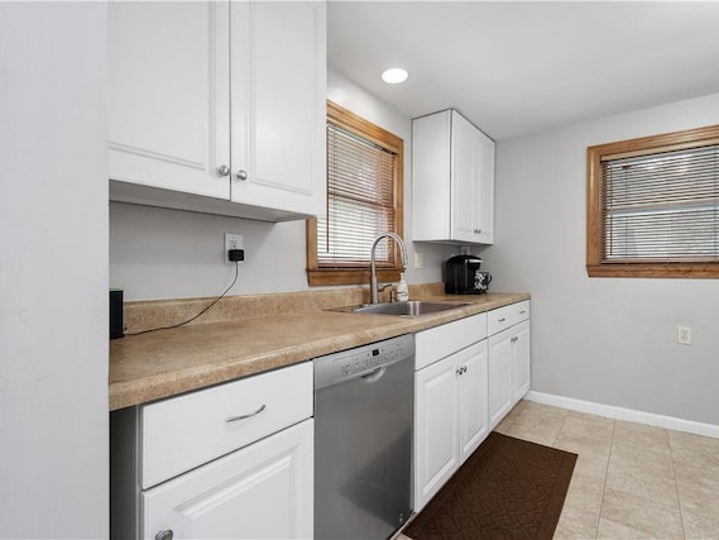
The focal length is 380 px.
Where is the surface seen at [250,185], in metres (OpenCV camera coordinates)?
(-0.36, -0.28, 1.27)

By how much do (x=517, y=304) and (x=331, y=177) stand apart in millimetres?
1719

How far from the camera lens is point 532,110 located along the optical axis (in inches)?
107

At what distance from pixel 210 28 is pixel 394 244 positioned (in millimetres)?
1801

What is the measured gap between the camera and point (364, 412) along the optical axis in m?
1.27

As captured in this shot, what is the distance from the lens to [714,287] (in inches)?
98.0

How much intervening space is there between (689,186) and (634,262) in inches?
23.3

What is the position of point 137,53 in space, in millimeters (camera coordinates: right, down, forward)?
(-568, -551, 965)

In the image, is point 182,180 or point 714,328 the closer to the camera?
point 182,180

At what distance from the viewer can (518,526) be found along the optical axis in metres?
1.62

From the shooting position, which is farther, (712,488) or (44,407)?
(712,488)

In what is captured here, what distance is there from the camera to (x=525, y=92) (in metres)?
2.43

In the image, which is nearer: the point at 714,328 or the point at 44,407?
the point at 44,407

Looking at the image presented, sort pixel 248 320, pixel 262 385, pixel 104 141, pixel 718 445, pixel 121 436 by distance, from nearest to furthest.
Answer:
pixel 104 141, pixel 121 436, pixel 262 385, pixel 248 320, pixel 718 445

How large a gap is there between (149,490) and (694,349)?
10.6 ft

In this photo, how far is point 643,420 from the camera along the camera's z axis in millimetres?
2708

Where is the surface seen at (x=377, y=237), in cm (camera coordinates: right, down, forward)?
(11, -21, 245)

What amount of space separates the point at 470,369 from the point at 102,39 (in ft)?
6.53

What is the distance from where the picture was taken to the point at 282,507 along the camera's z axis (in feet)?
3.23

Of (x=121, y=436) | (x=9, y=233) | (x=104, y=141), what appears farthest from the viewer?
(x=121, y=436)

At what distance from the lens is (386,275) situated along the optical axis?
2562 mm

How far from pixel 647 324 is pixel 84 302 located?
330 centimetres

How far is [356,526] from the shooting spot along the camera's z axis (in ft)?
4.12
